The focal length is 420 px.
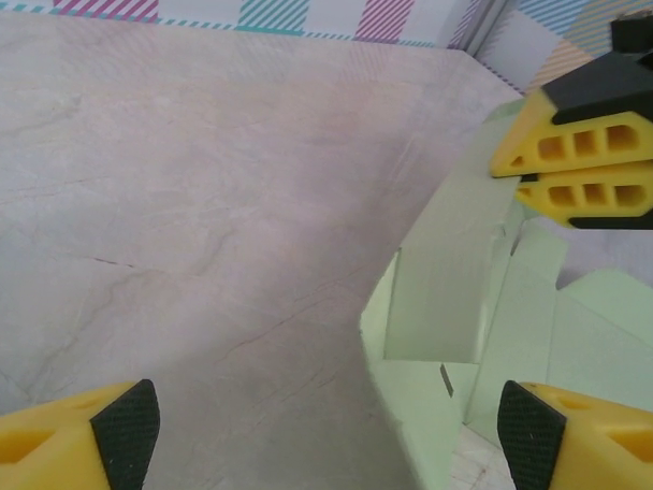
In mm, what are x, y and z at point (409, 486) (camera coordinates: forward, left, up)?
(176, -35, -101)

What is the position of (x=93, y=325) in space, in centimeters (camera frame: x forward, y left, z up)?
(17.7, 9.9, -3.4)

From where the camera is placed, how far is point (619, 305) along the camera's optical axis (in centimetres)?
31.0

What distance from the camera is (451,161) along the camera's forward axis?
1.282 ft

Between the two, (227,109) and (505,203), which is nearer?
(505,203)

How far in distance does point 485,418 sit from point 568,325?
116 millimetres

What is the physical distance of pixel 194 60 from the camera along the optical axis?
0.36 metres

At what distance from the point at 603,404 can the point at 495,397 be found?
0.523 feet

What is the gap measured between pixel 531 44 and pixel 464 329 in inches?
26.52

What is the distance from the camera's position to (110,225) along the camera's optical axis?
0.21m

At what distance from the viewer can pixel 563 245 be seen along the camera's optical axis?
13.19 inches

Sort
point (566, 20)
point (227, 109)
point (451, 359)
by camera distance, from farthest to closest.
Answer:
point (566, 20) > point (227, 109) > point (451, 359)

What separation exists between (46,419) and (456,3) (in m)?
0.73

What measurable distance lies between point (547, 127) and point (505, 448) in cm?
12.3

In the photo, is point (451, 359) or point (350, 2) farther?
point (350, 2)

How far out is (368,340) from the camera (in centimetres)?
14.3

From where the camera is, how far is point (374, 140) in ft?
1.21

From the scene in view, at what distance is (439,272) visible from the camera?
15.1 centimetres

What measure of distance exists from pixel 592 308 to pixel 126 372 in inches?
12.02

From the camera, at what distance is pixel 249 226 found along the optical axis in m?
0.25

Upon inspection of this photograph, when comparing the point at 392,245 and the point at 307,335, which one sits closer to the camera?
the point at 307,335

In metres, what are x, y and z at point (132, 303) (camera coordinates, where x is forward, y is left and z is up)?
(0.189, 0.088, -0.026)

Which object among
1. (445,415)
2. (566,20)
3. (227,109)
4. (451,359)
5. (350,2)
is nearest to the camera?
(451,359)
